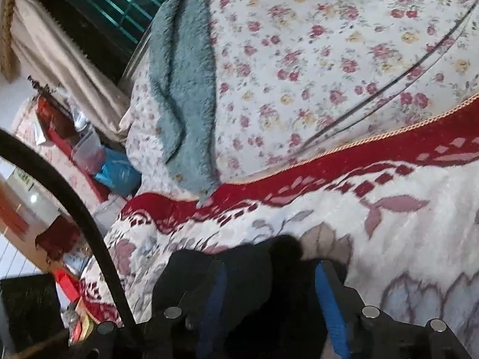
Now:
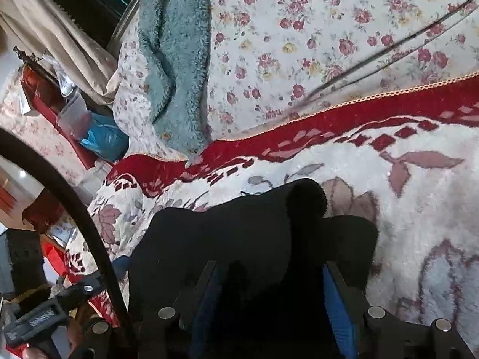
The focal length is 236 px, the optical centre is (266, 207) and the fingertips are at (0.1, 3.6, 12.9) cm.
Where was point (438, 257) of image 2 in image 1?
[398, 287]
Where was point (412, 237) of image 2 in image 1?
[377, 271]
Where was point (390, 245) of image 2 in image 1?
[359, 278]
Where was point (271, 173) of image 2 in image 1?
[271, 217]
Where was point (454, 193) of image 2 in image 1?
[416, 233]
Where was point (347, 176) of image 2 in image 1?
[332, 221]
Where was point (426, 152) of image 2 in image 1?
[398, 196]
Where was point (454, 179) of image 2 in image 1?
[417, 221]
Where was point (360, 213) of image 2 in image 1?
[338, 254]
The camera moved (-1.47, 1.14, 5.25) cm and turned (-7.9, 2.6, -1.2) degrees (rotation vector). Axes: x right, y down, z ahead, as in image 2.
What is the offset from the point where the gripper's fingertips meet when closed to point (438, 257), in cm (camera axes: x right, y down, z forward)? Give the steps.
In image 1: (398, 287)
Lens distortion: too large to triangulate
Depth by eye ≈ 12.0 cm
Right of the camera ≈ 11.2 cm
Down from the camera ≈ 3.3 cm
Offset = (right, down, depth) - fingertips = (11.2, 3.3, 12.0) - (0.1, 3.6, 12.9) = (11.1, -0.3, -0.9) cm
Is that point where the fingertips would close? no
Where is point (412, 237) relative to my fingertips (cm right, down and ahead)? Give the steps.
In image 1: (377, 271)
Lens distortion: too large to triangulate
Depth by eye ≈ 14.0 cm
Right of the camera ≈ 10.2 cm
Down from the camera ≈ 2.1 cm
Offset = (right, down, depth) - fingertips = (10.2, 2.1, 14.0) - (0.1, 3.6, 12.9) = (10.1, -1.5, 1.1) cm
Is that point where the fingertips would close? no
